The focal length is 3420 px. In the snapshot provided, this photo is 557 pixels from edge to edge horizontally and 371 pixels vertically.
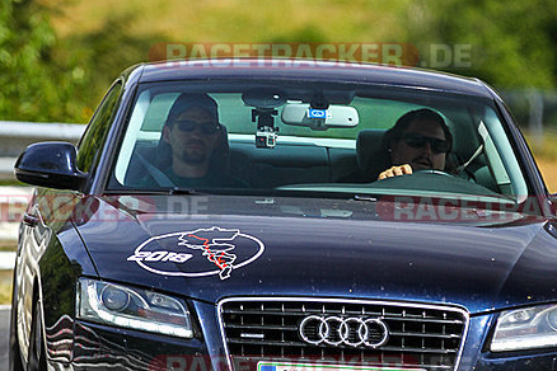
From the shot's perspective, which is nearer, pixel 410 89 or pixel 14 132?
pixel 410 89

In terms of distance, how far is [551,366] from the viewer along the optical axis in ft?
35.6

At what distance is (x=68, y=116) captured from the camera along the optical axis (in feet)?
116

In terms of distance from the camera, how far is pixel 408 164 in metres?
13.8

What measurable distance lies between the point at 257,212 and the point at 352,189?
1175 mm

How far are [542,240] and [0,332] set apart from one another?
847 cm

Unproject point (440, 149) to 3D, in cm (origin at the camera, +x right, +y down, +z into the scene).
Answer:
(66, -15, 1401)

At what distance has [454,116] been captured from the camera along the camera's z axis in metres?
14.3

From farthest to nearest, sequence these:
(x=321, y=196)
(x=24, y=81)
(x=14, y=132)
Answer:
1. (x=24, y=81)
2. (x=14, y=132)
3. (x=321, y=196)

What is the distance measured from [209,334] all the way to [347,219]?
64.4 inches

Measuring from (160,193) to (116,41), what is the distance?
34852 millimetres

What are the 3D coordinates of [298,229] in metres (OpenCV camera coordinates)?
(0.07, 0.15, 11.60)

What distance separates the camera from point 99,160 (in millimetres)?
13261

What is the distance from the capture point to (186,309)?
420 inches

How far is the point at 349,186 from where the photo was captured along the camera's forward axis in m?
13.3

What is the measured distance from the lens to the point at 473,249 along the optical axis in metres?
11.5

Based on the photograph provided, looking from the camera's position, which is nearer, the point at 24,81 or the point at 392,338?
the point at 392,338

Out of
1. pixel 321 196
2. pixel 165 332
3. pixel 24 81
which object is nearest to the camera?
pixel 165 332

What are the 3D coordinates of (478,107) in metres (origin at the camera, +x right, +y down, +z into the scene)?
(0.84, -0.33, 14.37)

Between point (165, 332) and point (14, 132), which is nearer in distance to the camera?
point (165, 332)

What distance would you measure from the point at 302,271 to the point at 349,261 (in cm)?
24

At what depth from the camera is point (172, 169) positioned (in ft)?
43.2

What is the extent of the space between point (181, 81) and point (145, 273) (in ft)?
10.7
